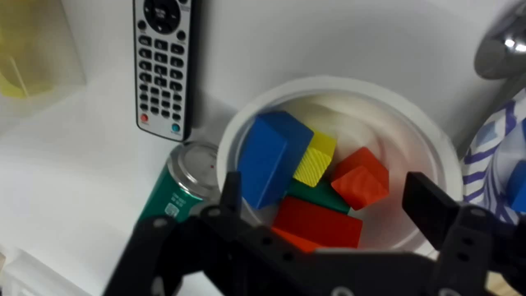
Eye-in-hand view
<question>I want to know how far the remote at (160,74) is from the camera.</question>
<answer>It's roughly 0.231 m from the lens.</answer>
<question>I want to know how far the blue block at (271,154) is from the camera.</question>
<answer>It's roughly 0.177 m from the lens.</answer>
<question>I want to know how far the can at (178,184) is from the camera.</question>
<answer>It's roughly 0.224 m from the lens.</answer>
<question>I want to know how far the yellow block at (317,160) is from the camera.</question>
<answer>It's roughly 0.206 m from the lens.</answer>
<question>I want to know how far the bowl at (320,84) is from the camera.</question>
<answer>It's roughly 0.177 m from the lens.</answer>
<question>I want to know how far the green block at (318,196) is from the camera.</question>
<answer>It's roughly 0.217 m from the lens.</answer>
